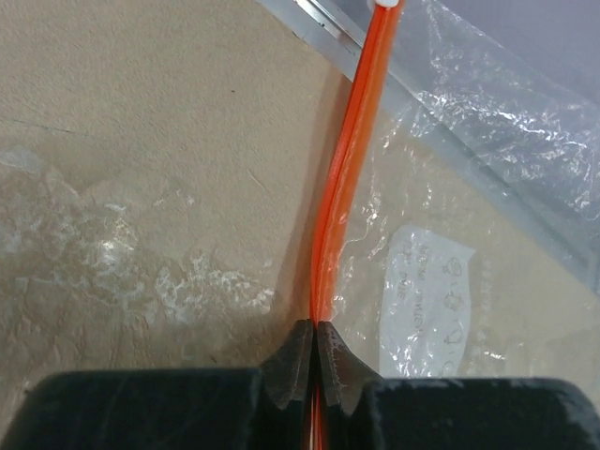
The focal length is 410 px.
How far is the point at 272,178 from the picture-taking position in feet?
0.565

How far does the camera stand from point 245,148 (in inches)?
6.62

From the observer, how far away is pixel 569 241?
27.8 centimetres

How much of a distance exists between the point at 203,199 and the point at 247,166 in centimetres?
2.3

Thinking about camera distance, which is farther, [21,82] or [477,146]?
[477,146]

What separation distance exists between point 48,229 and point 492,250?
0.218 metres

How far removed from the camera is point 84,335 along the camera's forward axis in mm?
132

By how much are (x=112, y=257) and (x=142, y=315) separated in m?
0.022

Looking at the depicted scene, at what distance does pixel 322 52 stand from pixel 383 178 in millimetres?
67

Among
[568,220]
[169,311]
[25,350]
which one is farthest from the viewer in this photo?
[568,220]

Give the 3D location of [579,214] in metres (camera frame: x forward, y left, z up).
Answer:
(0.275, -0.198, 0.008)

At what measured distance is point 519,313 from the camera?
237 mm

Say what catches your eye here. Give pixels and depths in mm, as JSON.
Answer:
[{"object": "metal rail", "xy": [517, 211], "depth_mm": 251}, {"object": "red-orange zipper", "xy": [348, 169], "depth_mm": 181}]

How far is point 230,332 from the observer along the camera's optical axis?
154 mm

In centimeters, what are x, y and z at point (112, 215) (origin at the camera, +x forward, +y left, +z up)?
(14.2, 6.4, 0.3)

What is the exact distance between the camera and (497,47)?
8.76 inches

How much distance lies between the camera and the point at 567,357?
0.836ft

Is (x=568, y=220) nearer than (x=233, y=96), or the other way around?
(x=233, y=96)
